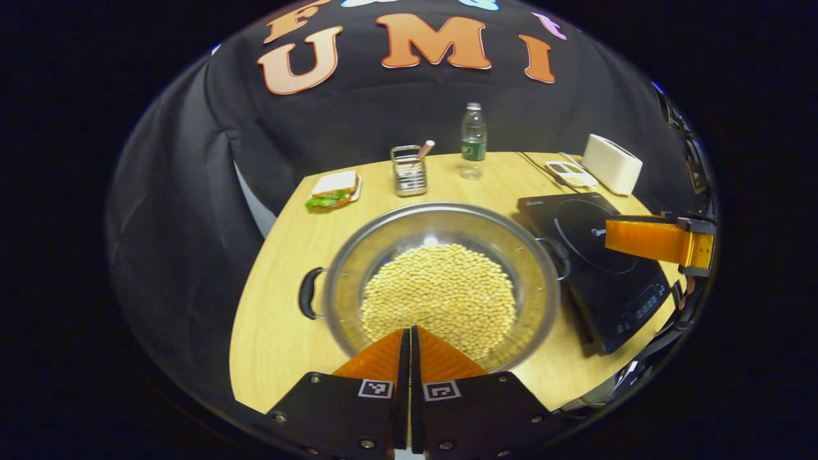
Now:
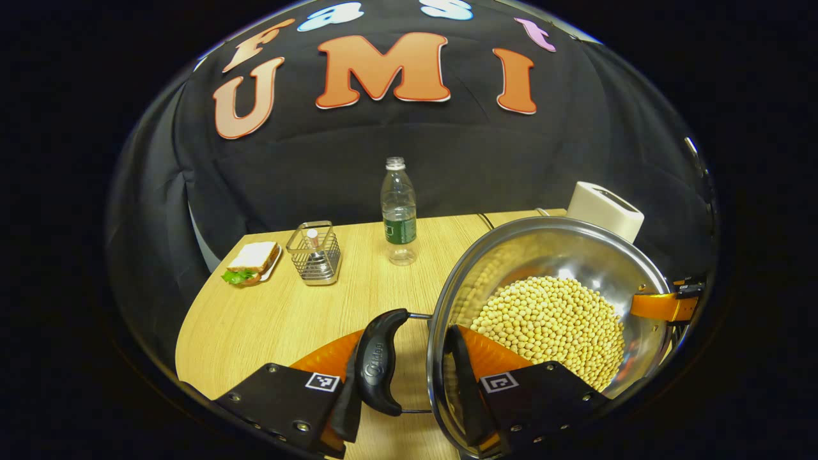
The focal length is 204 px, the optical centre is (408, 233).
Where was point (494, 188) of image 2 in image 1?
[524, 136]
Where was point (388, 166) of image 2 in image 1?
[469, 107]
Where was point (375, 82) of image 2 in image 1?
[432, 51]
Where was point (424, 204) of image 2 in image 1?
hidden
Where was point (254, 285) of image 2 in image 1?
[343, 207]
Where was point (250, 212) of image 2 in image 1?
[301, 161]
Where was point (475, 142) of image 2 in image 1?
[510, 100]
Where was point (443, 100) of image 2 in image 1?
[486, 68]
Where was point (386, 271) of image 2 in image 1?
[464, 184]
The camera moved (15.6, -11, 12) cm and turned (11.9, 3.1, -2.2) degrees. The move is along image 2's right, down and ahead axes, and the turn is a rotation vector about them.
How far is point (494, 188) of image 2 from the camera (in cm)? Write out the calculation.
In image 1: (524, 136)
Lens distortion: too large to triangulate
Estimated depth ≈ 59.6 cm
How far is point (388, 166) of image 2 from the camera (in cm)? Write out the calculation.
In image 1: (469, 107)
Lens distortion: too large to triangulate
Estimated depth ≈ 30.8 cm
